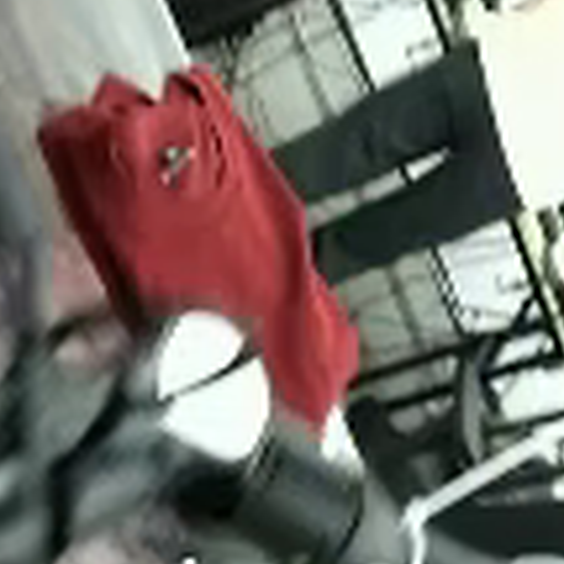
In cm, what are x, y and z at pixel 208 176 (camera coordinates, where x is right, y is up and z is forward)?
(-5.3, 7.5, 92.0)

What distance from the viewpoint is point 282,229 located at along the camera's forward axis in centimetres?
93.1

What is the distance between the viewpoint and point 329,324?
94.4 cm

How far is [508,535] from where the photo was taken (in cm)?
183.8

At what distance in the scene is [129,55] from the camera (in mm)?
1060

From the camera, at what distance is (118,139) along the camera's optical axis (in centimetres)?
87.6

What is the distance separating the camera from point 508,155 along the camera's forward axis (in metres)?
2.226

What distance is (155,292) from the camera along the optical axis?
88.8 cm

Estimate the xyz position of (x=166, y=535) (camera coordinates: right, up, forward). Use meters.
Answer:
(-0.078, -0.171, 0.844)

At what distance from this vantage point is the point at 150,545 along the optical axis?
820 millimetres

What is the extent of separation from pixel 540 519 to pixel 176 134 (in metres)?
1.064

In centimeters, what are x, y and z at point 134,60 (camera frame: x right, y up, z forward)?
(-12.3, 18.3, 106.8)

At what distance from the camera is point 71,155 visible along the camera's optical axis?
0.875m
